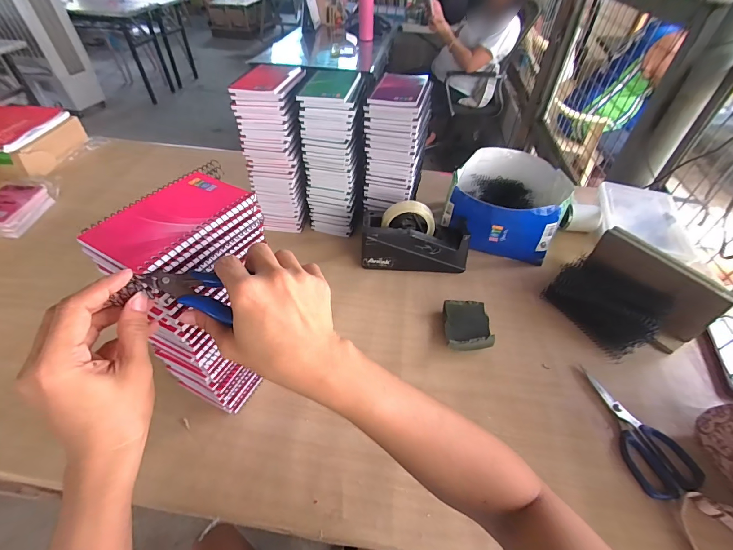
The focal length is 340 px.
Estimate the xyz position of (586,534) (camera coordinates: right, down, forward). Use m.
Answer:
(0.165, 0.195, 0.258)

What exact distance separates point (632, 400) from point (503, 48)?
249.4 cm

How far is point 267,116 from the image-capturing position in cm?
61.4

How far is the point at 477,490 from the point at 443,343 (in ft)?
1.04

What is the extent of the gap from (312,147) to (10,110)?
130.4 centimetres

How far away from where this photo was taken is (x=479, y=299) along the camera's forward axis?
0.66 meters

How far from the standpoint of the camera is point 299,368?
0.25 metres

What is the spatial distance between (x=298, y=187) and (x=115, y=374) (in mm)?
538

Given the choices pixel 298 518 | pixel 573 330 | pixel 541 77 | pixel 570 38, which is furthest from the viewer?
pixel 541 77

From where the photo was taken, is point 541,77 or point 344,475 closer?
point 344,475

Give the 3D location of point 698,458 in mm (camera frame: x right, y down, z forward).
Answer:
(475, 262, 490)

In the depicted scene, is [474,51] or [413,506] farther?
[474,51]

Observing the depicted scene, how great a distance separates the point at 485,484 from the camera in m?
0.27

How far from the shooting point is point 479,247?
0.71 meters

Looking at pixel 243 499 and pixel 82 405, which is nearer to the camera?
pixel 82 405

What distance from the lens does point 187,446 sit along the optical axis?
457 millimetres

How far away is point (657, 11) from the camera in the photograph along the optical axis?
2.972ft

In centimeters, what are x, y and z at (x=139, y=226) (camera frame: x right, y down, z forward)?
(-20.6, -4.4, 31.1)

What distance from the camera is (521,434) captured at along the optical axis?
490 mm

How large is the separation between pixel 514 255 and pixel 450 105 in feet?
7.42

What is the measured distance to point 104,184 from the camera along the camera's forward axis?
3.043 ft

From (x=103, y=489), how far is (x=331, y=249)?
57.6 centimetres

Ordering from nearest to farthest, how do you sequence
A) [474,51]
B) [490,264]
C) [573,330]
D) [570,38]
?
[573,330], [490,264], [570,38], [474,51]
